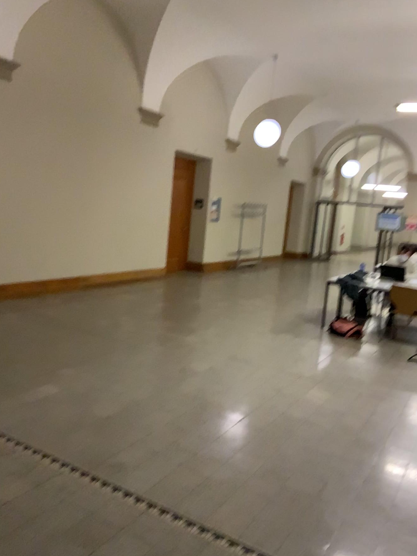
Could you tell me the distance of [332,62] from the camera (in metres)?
4.42

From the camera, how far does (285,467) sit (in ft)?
10.3

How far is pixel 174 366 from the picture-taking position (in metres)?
4.68

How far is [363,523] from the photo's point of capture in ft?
8.63

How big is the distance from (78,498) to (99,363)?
202 cm

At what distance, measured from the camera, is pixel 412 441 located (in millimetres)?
3659

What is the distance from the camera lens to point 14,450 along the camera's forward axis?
3.02m

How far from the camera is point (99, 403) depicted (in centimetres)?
376

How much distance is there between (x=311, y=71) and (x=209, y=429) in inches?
139

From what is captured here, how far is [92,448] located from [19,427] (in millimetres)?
563

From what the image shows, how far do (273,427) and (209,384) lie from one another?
0.83 m

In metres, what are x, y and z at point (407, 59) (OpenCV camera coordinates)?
(1.54, -1.69, 3.84)

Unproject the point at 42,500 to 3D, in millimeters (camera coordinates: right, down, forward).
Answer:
(-844, 1132, 2567)

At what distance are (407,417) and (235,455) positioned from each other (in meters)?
1.67

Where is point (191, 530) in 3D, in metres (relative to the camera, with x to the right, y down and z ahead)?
(-0.08, 1.24, 2.46)

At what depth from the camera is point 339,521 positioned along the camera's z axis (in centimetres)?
263

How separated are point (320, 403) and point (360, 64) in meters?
2.91

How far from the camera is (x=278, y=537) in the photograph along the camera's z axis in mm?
2464
